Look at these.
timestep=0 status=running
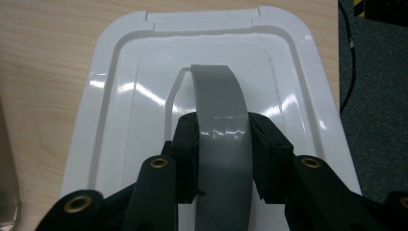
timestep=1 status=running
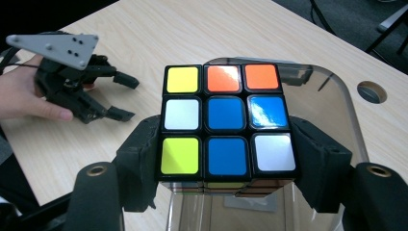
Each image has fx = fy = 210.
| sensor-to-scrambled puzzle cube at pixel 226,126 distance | 9 cm |
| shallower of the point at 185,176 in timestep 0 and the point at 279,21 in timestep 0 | the point at 185,176 in timestep 0 |
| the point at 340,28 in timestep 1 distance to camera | 138 cm |
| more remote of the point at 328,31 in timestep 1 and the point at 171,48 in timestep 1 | the point at 328,31 in timestep 1 |
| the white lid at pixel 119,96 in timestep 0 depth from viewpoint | 16 cm |
